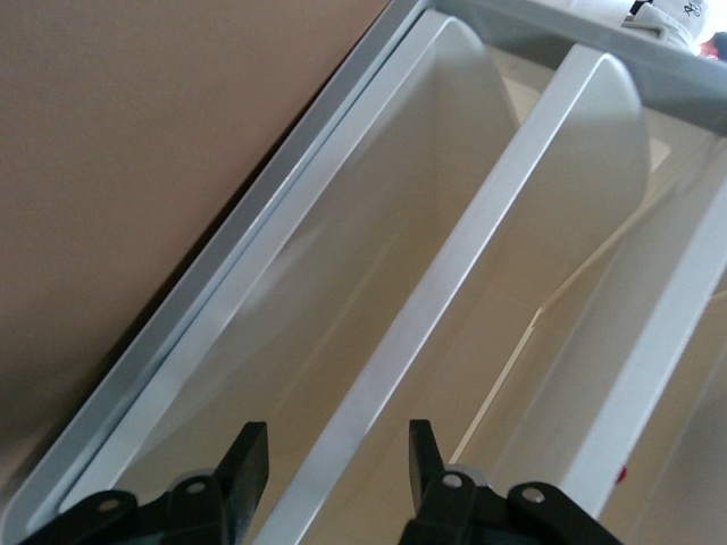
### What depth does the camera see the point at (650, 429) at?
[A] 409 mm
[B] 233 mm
[B]

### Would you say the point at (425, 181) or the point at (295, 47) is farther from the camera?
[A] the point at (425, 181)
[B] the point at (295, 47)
[A]

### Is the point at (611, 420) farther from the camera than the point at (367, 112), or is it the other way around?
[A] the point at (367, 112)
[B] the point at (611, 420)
[A]

